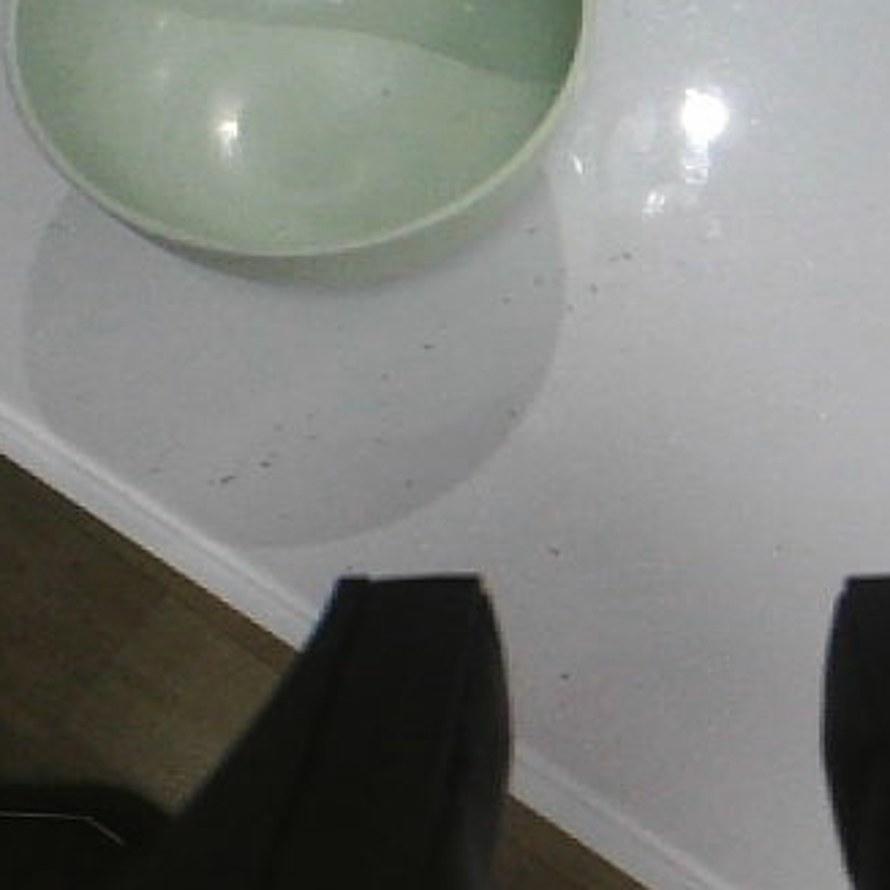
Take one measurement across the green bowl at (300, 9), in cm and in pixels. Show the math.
Actual span: about 12.8 cm
Edges: (8, 35), (584, 10)
Apparent span = sqrt((584 - 8)^2 + (35 - 10)^2) = 577 px
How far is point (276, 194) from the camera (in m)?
0.346
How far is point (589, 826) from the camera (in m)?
0.296
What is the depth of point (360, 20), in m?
0.366
